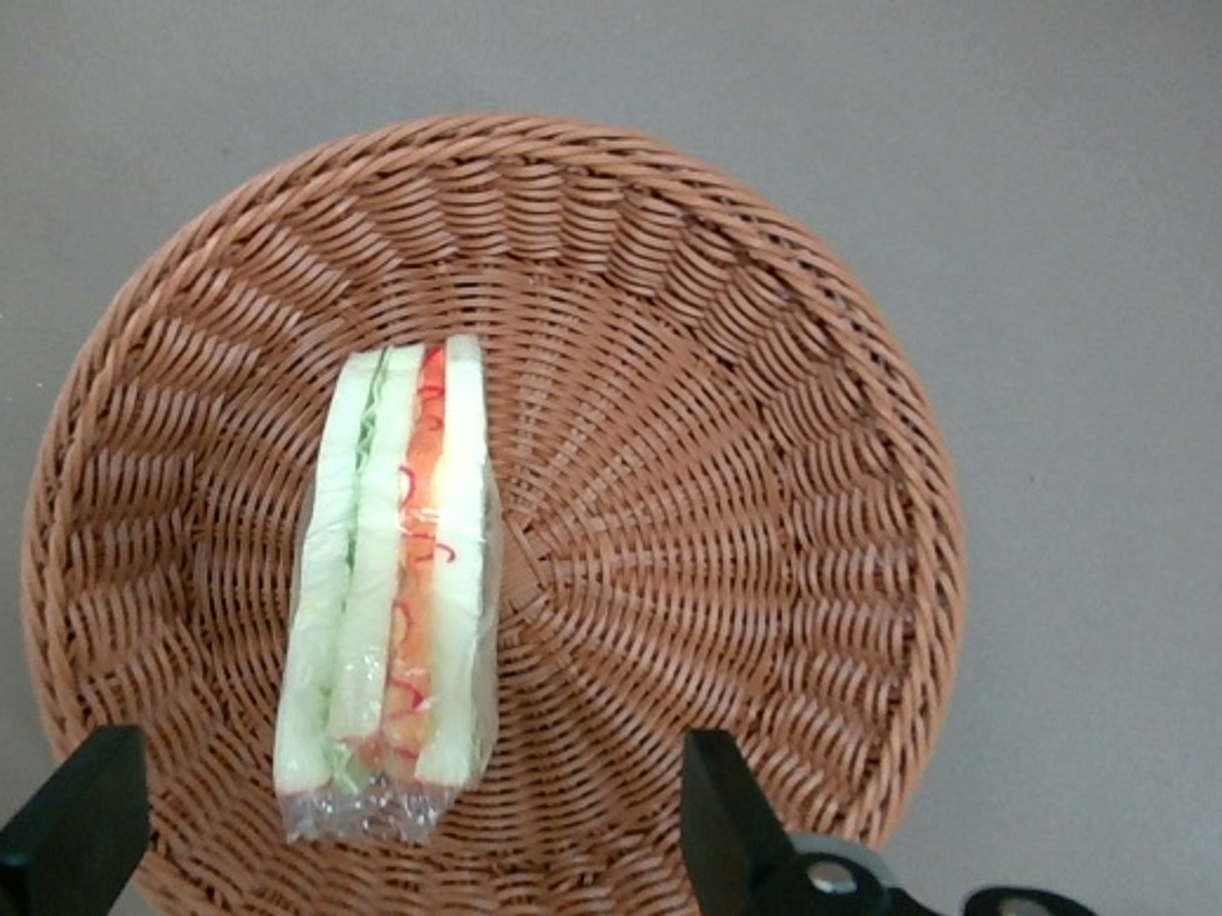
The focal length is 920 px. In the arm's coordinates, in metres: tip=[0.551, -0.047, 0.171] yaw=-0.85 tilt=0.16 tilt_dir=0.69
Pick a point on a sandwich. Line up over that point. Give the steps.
Sandwich: at (396, 606)
Where the gripper would land: (437, 661)
Offset right in the picture ≈ -0.011 m
Offset up in the picture ≈ 0.012 m
Picture right, in the arm's axes = (cos(yaw), sin(yaw)) = (cos(-0.85), sin(-0.85)) = (0.660, -0.751)
Picture up, in the arm's axes = (-sin(yaw), cos(yaw)) = (0.751, 0.660)
Move = offset right * picture right + offset up * picture up = -0.011 * (0.660, -0.751) + 0.012 * (0.751, 0.660) = (0.002, 0.016) m
Target = tip + move = (0.551, -0.047) + (0.002, 0.016) = (0.553, -0.031) m
Length of the move = sqrt(0.002^2 + 0.016^2) = 0.016 m
Lined up already (within 0.02 m)? 0.016 < 0.02, so yes
